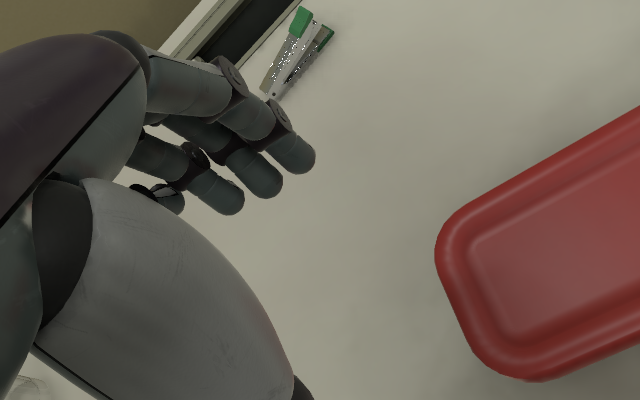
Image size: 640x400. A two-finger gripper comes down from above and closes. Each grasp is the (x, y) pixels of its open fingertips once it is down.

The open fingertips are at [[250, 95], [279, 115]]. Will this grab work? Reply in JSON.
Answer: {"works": false, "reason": "slips"}

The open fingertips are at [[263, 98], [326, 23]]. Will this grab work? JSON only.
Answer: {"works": true}

